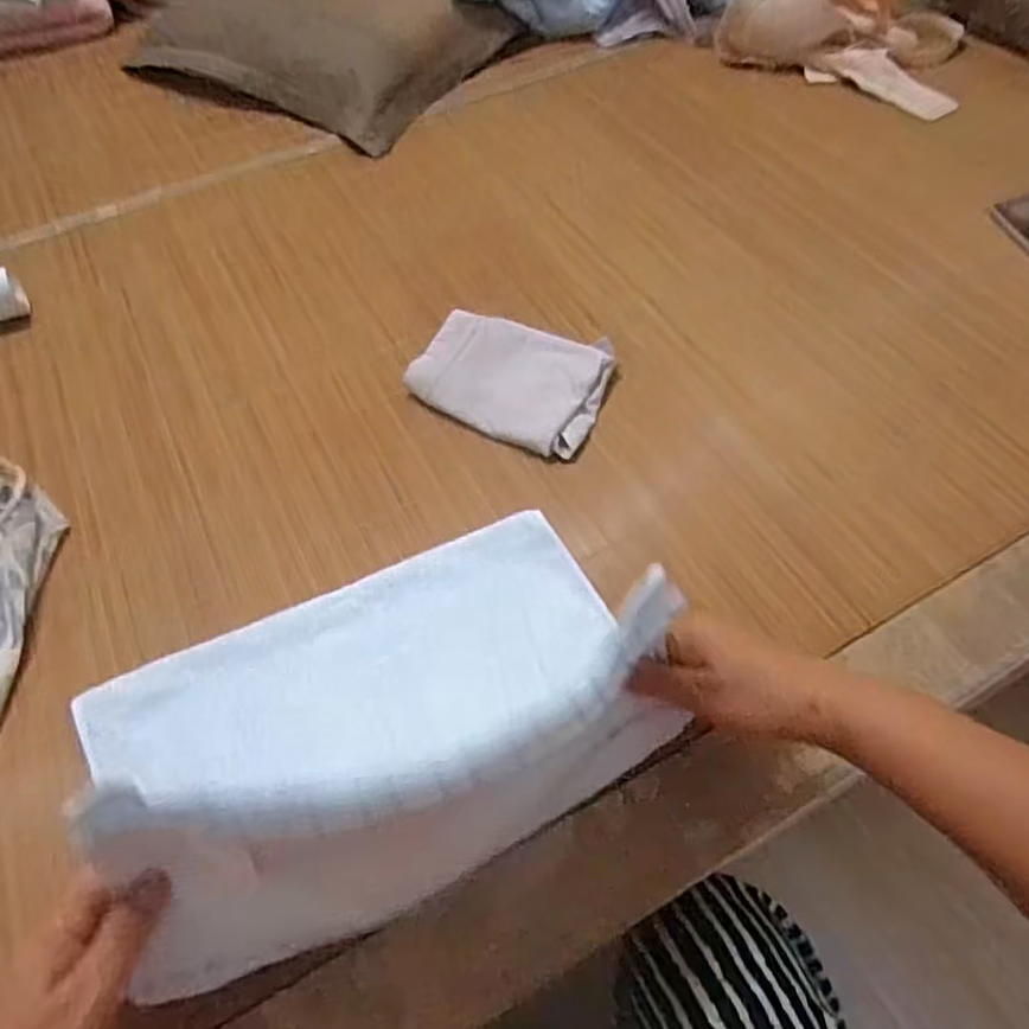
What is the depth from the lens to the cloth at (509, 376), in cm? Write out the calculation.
Opposite edges: (411, 361), (594, 426)
Physical size across the view ≈ 16.7 cm
Size in pixels = √((594 - 411)² + (426 - 361)²) = 194 px
Focal length ≈ 770 px
Distance = focal length · physical size / size in pixels = 770 · 16.7 / 194 = 66.3 cm
